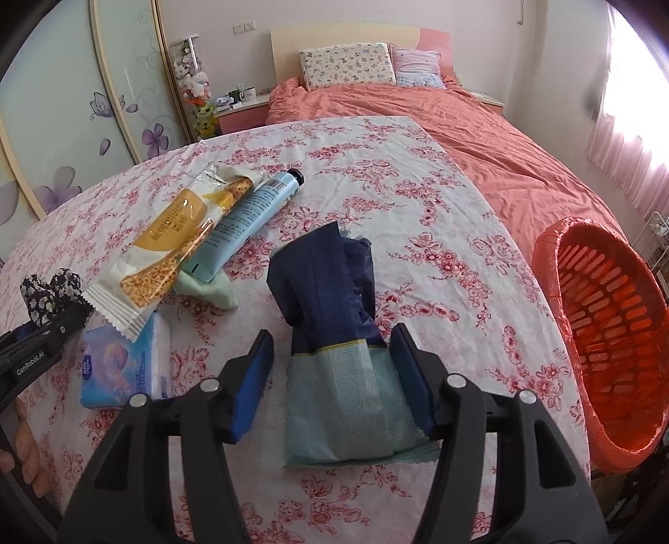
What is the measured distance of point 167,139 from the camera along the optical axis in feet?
4.924

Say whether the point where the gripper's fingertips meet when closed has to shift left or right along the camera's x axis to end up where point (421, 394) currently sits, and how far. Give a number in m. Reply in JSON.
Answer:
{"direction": "right", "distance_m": 0.027}

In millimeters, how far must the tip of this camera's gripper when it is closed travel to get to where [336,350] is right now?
41

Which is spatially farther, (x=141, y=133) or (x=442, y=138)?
(x=141, y=133)

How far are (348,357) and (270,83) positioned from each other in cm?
226.9

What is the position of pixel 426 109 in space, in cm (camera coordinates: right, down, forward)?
(51.0, -89.9, 113.2)

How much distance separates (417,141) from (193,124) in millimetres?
2255

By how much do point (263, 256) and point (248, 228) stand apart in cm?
2.1

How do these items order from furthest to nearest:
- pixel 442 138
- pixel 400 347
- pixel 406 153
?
pixel 442 138 → pixel 406 153 → pixel 400 347

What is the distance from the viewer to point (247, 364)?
85mm

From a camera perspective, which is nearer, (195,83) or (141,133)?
(141,133)

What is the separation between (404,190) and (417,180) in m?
0.023

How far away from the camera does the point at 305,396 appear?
3.58 inches

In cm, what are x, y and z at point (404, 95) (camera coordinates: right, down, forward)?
(44.7, -111.2, 128.5)

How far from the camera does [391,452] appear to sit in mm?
72

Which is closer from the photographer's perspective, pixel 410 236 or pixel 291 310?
pixel 291 310

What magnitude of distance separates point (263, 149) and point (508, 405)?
311 mm

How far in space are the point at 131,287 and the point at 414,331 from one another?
5.52 inches

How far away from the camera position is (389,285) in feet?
0.476

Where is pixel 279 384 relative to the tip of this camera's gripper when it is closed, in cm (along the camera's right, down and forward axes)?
(-2.7, 1.7, -1.6)

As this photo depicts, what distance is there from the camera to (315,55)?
134.0 centimetres

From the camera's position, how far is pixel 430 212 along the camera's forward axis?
0.183 m

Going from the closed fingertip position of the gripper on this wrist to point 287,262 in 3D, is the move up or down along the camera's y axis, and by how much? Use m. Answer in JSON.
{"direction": "up", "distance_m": 0.041}

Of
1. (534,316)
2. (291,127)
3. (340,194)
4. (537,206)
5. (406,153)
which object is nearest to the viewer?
(534,316)

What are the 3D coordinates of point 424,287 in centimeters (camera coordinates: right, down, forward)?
(5.3, 0.9, 14.2)

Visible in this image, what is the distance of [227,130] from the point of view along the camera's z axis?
1.588 metres

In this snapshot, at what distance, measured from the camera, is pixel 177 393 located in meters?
0.108
